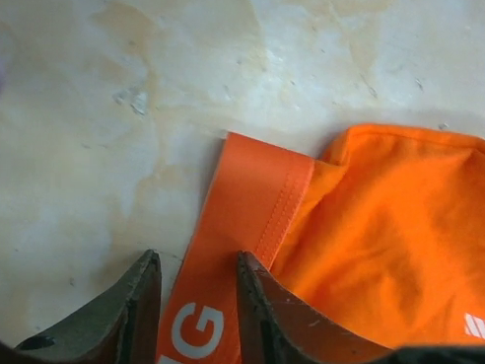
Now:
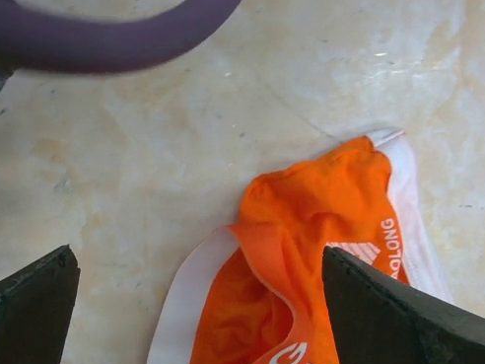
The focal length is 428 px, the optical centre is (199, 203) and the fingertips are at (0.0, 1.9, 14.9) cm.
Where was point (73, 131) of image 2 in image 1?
[181, 12]
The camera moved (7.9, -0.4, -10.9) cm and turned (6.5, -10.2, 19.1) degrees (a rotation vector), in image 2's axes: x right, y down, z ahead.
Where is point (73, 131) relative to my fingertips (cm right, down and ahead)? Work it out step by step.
In image 1: (181, 12)
Lens distortion: small
Without the rotation = (181, 12) rotated by (-6.5, 10.2, -19.1) degrees = (204, 71)
Parallax in x = 204 - 73 = 131 px
Pixels from centre = 204 - 199 = 5 px
Depth = (focal length × move right - pixels from centre × move ahead) / parallax = (428 × 7.9 - 5 × (-10.9)) / 131 = (3381.2 - (-54.5)) / 131 = 3435.7 / 131 = 26.2 cm
Right of the camera = (x - centre x) × depth / focal length = (73 - 199) × 26.2 / 428 = -7.7 cm
Down from the camera = (y - centre y) × depth / focal length = (131 - 203) × 26.2 / 428 = -4.4 cm
Offset = (right, down, depth) - fingertips = (-7.7, -4.4, 26.2) - (0.0, 1.9, 14.9) = (-7.7, -6.3, 11.3) cm
Is that point where the fingertips would close? no
